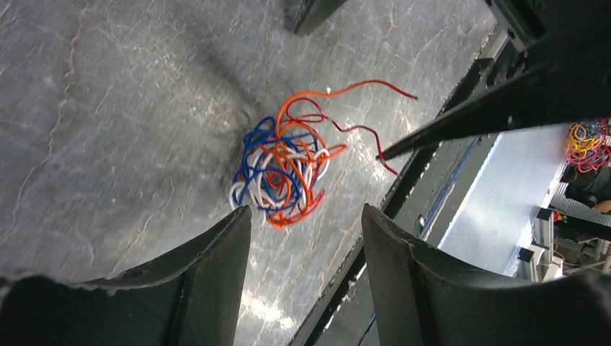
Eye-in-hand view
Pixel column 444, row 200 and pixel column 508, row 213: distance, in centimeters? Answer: 28.0 centimeters
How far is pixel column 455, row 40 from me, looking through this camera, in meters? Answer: 0.312 meters
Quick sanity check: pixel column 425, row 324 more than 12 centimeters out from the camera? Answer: no
